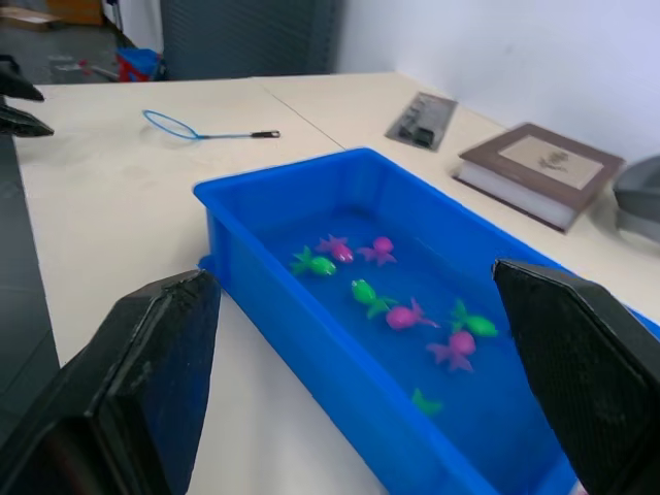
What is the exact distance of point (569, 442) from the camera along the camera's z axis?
2.74 inches

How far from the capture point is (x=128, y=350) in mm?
60

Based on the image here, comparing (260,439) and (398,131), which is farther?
(398,131)

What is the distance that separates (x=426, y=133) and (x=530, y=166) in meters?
0.17

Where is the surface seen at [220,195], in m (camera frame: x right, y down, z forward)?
(-0.082, -0.037, 0.302)

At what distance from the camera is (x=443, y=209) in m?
0.35

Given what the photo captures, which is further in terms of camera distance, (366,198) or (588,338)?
(366,198)

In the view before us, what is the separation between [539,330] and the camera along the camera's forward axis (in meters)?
0.08

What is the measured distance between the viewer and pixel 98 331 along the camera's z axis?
64 millimetres

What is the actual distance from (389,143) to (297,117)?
0.489ft

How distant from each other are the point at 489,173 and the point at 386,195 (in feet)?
0.71

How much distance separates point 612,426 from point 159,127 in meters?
0.57

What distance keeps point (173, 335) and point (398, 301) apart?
265 mm

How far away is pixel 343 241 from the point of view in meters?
0.37

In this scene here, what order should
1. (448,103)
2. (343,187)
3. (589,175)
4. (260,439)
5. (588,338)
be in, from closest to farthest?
1. (588,338)
2. (260,439)
3. (343,187)
4. (589,175)
5. (448,103)

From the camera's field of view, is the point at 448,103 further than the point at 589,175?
Yes

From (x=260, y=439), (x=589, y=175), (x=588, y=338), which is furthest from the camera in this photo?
(x=589, y=175)

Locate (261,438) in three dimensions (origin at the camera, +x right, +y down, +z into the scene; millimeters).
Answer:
(-41, 116, 239)

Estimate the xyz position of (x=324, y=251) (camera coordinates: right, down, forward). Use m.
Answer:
(-0.005, 0.006, 0.353)

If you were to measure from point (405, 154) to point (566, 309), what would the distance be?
0.55 metres

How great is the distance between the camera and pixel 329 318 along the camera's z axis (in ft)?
0.71

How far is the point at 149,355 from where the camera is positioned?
61 millimetres

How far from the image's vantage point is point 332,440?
0.793 feet
